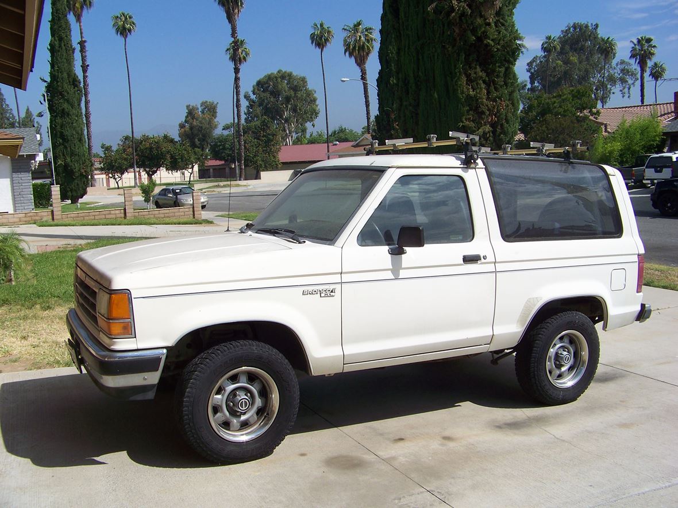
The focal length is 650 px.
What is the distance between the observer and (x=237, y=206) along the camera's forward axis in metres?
35.3

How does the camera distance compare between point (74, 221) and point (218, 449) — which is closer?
point (218, 449)

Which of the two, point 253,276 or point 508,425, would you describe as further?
point 508,425

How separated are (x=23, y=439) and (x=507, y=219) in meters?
3.89

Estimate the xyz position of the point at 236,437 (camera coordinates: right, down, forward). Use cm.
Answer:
(-65, 117, 417)

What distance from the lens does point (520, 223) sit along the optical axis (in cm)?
513

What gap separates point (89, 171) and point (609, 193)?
4151cm

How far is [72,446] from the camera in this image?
4465 millimetres

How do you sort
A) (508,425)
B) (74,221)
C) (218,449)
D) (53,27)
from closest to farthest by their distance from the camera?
(218,449)
(508,425)
(74,221)
(53,27)

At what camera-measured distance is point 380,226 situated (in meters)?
4.59

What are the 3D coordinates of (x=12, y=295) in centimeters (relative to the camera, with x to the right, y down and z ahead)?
(-434, 56, 870)

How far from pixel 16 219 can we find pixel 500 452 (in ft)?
77.0

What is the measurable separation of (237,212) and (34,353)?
23.2 metres

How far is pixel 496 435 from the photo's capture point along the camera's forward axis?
4750 millimetres

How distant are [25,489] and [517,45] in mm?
19855

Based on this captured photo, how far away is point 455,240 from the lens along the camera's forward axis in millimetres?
4836

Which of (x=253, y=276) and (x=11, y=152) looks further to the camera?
(x=11, y=152)

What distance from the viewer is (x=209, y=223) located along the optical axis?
886 inches

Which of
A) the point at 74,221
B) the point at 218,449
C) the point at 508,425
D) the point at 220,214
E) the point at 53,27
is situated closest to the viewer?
the point at 218,449

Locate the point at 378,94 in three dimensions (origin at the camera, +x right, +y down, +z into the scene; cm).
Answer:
(170, -688, 2830)

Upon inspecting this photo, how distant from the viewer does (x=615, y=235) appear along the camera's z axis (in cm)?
552

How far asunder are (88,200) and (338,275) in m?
50.3

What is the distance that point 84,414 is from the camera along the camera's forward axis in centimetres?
505
